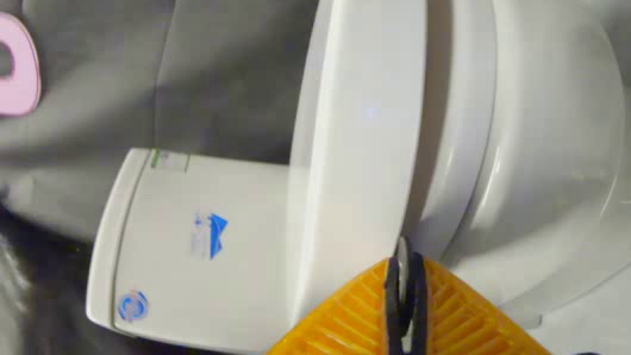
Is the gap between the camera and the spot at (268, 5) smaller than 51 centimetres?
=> No.
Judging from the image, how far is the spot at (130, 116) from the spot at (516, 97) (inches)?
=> About 31.6 inches.
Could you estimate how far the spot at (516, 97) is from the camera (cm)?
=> About 12.1 centimetres.
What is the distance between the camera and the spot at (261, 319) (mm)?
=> About 456 millimetres.
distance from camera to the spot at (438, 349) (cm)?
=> About 9.2 centimetres.
